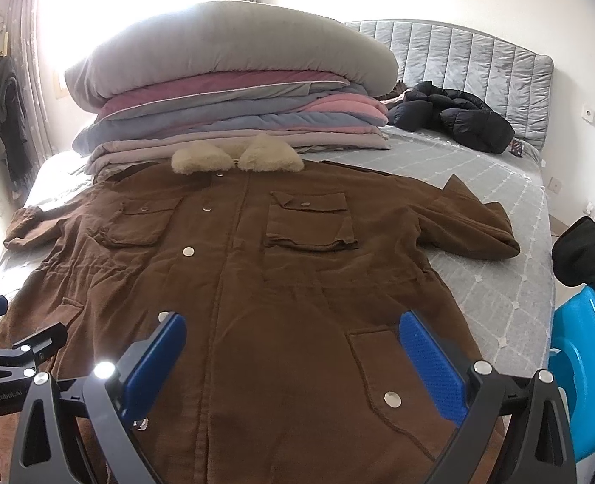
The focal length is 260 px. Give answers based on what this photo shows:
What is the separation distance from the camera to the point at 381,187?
43.4 centimetres

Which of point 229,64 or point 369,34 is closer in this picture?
point 229,64

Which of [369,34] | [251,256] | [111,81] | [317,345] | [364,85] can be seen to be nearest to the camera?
[317,345]

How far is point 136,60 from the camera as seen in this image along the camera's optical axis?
490 mm

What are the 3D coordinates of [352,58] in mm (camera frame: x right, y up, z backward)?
(182, 596, -684)

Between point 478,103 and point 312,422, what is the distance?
143.0cm

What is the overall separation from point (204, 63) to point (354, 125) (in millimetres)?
492

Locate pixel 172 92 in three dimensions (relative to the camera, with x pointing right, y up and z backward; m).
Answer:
(-0.357, 0.429, -0.597)

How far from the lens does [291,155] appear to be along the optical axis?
0.512m

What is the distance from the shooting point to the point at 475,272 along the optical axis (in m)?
0.299

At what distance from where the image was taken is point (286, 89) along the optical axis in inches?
26.96

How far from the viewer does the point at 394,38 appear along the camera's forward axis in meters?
1.311

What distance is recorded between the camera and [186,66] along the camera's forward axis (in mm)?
556

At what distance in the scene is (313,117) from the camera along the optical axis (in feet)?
2.416

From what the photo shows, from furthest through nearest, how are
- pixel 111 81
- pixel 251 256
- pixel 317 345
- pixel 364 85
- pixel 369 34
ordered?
pixel 369 34 → pixel 364 85 → pixel 111 81 → pixel 251 256 → pixel 317 345

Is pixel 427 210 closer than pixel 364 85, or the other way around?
pixel 427 210

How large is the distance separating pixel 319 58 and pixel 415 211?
1.925ft

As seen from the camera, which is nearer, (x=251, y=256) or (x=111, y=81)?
(x=251, y=256)

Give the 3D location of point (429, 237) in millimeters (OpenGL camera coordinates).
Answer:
(188, 6, -339)

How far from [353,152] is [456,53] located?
124.3 cm

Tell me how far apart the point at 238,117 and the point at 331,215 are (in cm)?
51.9

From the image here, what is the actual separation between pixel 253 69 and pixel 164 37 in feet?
0.940

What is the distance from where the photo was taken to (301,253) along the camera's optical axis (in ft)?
1.074
